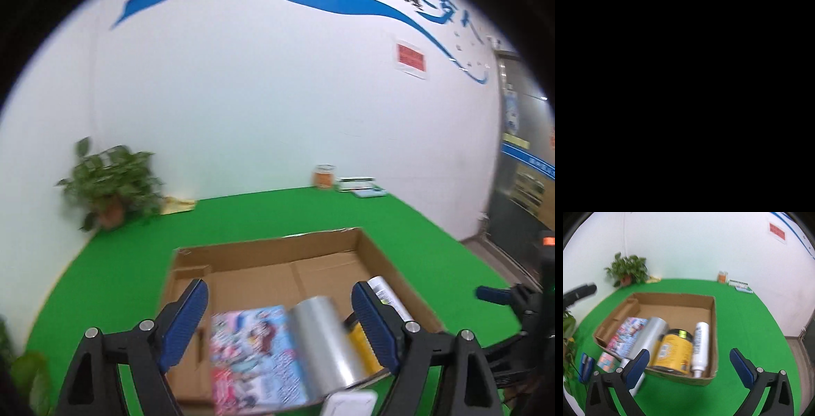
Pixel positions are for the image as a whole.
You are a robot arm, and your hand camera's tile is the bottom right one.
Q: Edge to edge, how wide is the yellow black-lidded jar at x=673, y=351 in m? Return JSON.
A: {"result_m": 0.087}
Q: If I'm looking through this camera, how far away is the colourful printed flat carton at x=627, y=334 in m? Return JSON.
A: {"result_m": 0.329}
